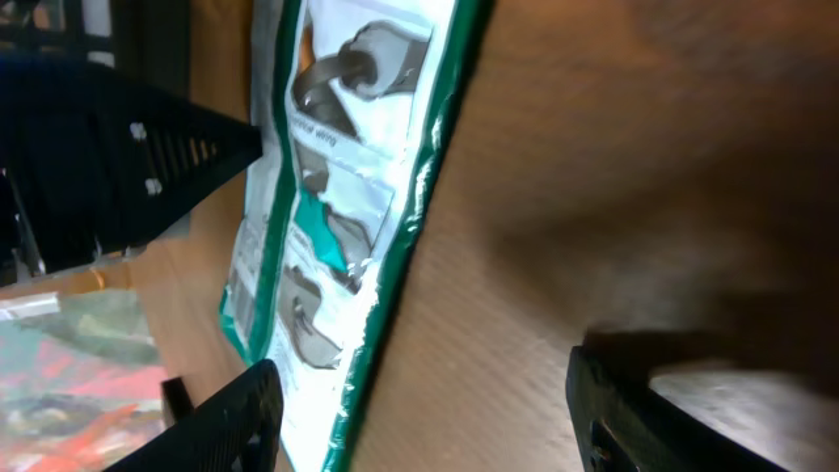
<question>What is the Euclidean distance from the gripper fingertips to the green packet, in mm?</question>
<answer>92 mm</answer>
